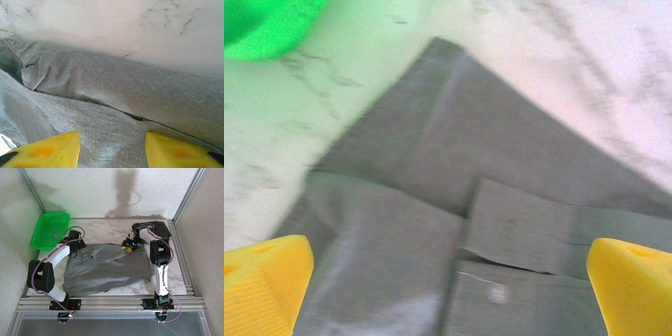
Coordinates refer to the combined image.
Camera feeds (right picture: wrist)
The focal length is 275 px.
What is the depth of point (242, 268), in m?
0.07
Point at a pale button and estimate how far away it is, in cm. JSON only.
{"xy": [497, 294], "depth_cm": 18.1}
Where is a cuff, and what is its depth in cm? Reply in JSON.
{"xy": [518, 234], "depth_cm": 18.7}
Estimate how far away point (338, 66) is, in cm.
17.4
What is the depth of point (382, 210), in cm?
17.6
